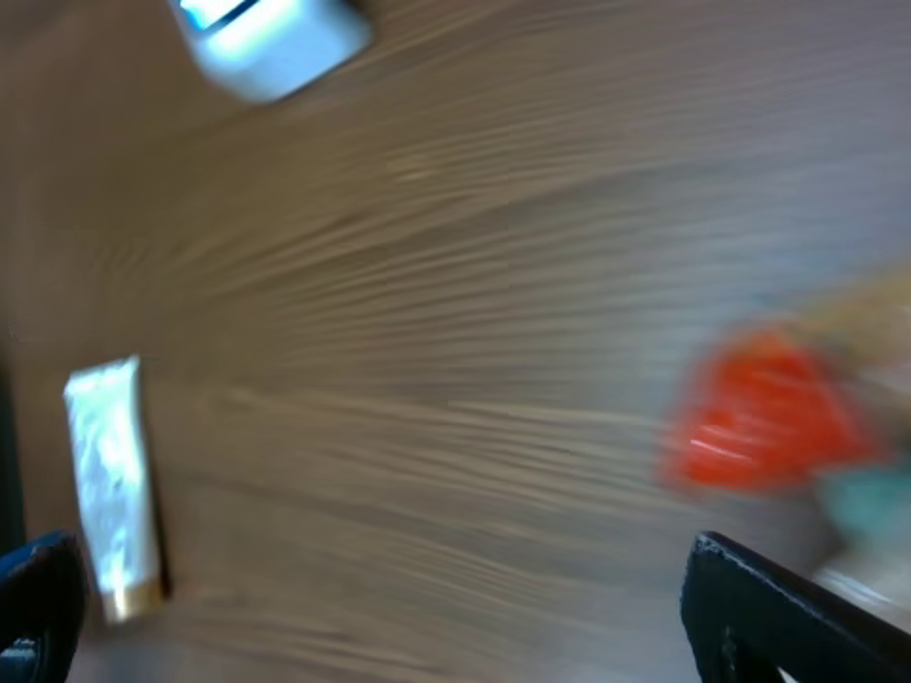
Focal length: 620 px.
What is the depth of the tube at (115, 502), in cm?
53.7
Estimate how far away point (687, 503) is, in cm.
29.1
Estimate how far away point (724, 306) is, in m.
0.28
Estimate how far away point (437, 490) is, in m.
0.37
